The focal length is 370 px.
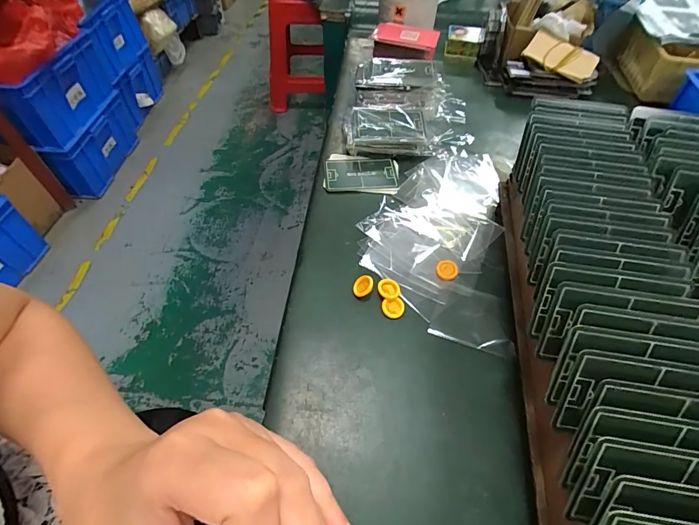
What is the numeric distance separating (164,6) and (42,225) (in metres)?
1.379

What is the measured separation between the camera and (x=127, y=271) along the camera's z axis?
1.235 meters

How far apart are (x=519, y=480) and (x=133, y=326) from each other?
1.168 m

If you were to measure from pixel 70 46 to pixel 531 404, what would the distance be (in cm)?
176.9

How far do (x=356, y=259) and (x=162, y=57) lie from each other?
90.70 inches

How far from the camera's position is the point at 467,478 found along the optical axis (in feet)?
0.826

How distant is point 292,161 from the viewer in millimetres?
1647

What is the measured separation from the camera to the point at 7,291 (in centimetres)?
28.0

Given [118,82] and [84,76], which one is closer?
[84,76]

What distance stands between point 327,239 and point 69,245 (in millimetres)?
1321

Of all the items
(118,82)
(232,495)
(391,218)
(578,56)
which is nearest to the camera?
(232,495)

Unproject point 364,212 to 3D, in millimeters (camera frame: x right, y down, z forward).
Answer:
(16, -54, 394)

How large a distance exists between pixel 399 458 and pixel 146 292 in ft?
3.846

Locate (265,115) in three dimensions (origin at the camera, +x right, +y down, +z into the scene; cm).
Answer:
(-44.8, -78.7, 196.4)

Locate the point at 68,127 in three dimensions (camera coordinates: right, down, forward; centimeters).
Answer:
(-96.1, -46.2, 126.0)

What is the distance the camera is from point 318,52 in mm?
2093

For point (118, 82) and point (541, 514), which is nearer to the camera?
point (541, 514)

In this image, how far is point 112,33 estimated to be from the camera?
5.125 ft

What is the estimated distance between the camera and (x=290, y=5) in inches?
64.81

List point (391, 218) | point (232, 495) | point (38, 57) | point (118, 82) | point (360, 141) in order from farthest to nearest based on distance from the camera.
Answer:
point (118, 82) > point (38, 57) > point (360, 141) > point (391, 218) > point (232, 495)

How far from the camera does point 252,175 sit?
5.154 ft

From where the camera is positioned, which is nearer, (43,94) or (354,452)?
(354,452)

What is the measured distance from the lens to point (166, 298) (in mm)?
1199
